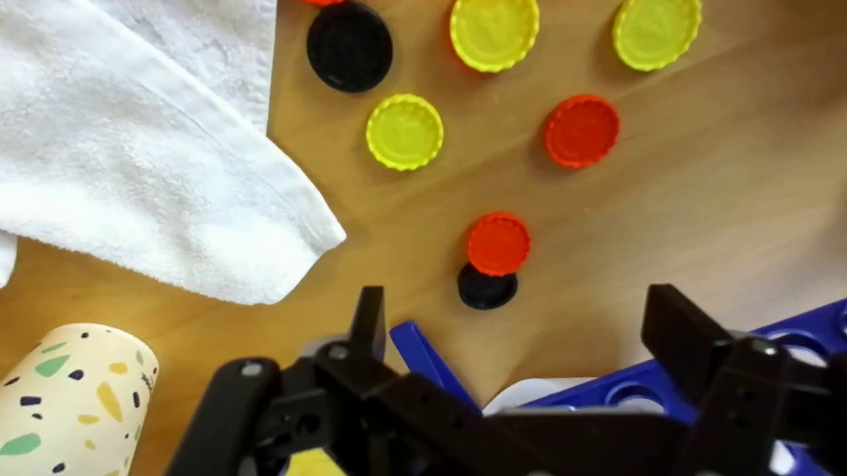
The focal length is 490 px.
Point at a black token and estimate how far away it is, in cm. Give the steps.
Pixel: (488, 289)
Edges: (457, 282), (513, 296)
Span in pixels = √((513 - 457)² + (296 - 282)²) = 58 px
True span ≈ 3.2 cm
Depth = focal length · true span / span in pixels = 490 · 3.2 / 58 = 27.0 cm
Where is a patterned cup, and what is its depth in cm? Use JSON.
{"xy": [79, 396], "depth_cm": 22.5}
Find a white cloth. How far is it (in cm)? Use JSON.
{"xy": [151, 151], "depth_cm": 19.1}
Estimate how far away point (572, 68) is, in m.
0.20
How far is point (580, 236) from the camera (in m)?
0.25
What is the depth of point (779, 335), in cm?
22.1
